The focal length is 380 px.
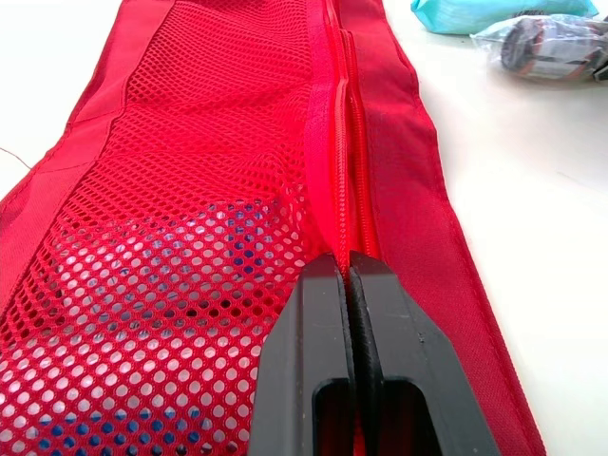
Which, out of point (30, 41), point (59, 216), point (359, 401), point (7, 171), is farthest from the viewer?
point (30, 41)

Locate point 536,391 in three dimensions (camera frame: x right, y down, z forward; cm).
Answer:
(7.3, 5.2, 11.7)

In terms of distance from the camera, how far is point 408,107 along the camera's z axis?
0.190 meters

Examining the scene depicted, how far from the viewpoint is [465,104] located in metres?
0.203

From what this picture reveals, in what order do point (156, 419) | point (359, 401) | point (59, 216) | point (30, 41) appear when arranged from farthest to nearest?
point (30, 41)
point (59, 216)
point (156, 419)
point (359, 401)

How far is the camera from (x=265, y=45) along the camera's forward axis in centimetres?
19.3

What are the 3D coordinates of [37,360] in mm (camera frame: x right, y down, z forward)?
(-75, 37, 103)

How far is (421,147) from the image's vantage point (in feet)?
0.570

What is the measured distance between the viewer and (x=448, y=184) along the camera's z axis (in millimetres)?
169

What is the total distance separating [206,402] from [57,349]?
0.156 ft

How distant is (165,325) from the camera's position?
0.108 m

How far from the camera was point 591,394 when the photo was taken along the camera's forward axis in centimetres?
11.6

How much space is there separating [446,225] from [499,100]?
0.328 ft

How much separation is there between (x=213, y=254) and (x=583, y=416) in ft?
0.408

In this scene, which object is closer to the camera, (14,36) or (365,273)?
(365,273)

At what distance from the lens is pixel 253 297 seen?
0.366ft

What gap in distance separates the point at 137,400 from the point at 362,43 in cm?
20.3

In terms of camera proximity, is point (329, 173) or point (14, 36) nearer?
point (329, 173)

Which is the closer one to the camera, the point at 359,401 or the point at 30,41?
the point at 359,401

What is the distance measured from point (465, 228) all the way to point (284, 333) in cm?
11.5

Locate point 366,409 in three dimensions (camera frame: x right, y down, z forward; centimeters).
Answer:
(1.0, 3.1, 6.3)

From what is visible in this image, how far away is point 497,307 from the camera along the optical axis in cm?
13.5

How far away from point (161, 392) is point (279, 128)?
0.364ft
